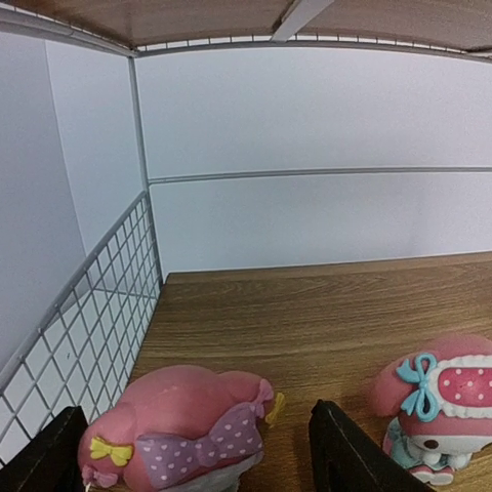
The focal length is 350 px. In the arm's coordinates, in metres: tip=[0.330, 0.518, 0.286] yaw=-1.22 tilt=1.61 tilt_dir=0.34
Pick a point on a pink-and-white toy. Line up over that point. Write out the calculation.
Pink-and-white toy: pixel (454, 395)
Where the gripper would land: (197, 426)
Offset right in the picture ~ 0.070 m
Offset up in the picture ~ -0.017 m, after correcting for the viewing angle (in raw pixels, the point is above the landing spot)
Picture right, in the arm's axes = (cos(yaw), sin(yaw)) = (cos(-1.22), sin(-1.22)) = (0.344, -0.939)
Picture up, in the arm's axes = (-sin(yaw), cos(yaw)) = (0.939, 0.344)
Move = offset right * picture right + offset up * picture up = 0.070 * (0.344, -0.939) + (-0.017) * (0.939, 0.344) = (0.008, -0.072) m
New position = tip + move = (0.330, 0.518) + (0.008, -0.072) = (0.338, 0.446) m
Distance to move = sqrt(0.008**2 + (-0.072)**2) = 0.072 m
Already lined up (within 0.02 m)? 0.072 >= 0.02, so no
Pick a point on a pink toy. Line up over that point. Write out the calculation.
Pink toy: pixel (180, 433)
Where the gripper would land: (197, 426)
Offset right in the picture ~ -0.002 m
Offset up in the picture ~ -0.014 m
Picture right, in the arm's axes = (cos(yaw), sin(yaw)) = (cos(-1.22), sin(-1.22)) = (0.344, -0.939)
Picture up, in the arm's axes = (-sin(yaw), cos(yaw)) = (0.939, 0.344)
Move = offset right * picture right + offset up * picture up = -0.002 * (0.344, -0.939) + (-0.014) * (0.939, 0.344) = (-0.014, -0.003) m
New position = tip + move = (0.330, 0.518) + (-0.014, -0.003) = (0.316, 0.515) m
Distance to move = sqrt((-0.014)**2 + (-0.003)**2) = 0.014 m
Already lined up (within 0.02 m)? 0.014 < 0.02, so yes
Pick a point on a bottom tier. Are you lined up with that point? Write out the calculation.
Bottom tier: pixel (315, 328)
Where the gripper would land: (197, 426)
Offset right in the picture ~ 0.061 m
Offset up in the picture ~ 0.083 m
Picture right, in the arm's axes = (cos(yaw), sin(yaw)) = (cos(-1.22), sin(-1.22)) = (0.344, -0.939)
Picture up, in the arm's axes = (-sin(yaw), cos(yaw)) = (0.939, 0.344)
Move = offset right * picture right + offset up * picture up = 0.061 * (0.344, -0.939) + 0.083 * (0.939, 0.344) = (0.099, -0.029) m
New position = tip + move = (0.330, 0.518) + (0.099, -0.029) = (0.429, 0.489) m
Distance to move = sqrt(0.099**2 + (-0.029)**2) = 0.103 m
Lined up (within 0.02 m)? 0.103 >= 0.02, so no
